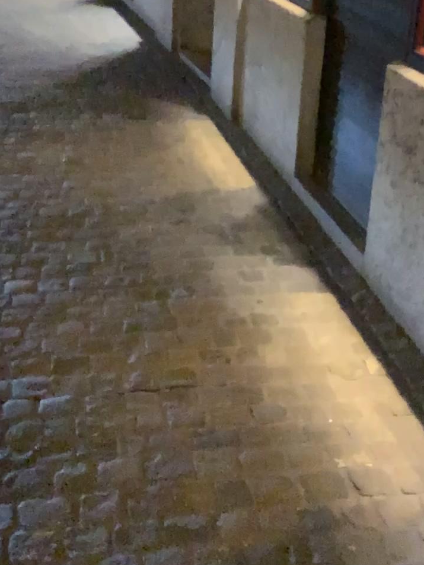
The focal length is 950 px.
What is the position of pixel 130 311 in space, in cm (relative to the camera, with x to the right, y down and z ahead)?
(-25, 9, 299)

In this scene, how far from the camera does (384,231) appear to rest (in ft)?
10.1

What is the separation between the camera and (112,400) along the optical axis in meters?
2.53

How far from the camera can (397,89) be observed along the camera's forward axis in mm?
2893

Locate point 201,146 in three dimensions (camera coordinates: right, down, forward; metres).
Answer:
(-0.05, -0.66, 4.56)

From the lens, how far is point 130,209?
3.77 meters

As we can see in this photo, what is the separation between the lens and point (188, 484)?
2.21 m

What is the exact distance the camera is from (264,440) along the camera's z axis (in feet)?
7.82

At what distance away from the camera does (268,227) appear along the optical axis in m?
3.68

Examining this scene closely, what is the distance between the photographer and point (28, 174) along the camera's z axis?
4089mm

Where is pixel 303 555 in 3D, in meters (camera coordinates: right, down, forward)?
(0.19, 0.57, 2.01)

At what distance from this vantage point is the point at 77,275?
3198 millimetres

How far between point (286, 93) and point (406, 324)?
1.62 metres
